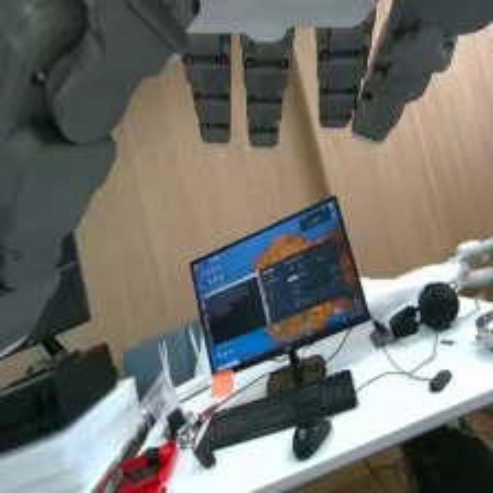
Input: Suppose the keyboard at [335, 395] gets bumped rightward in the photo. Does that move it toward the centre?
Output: no
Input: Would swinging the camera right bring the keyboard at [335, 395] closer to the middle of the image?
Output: yes
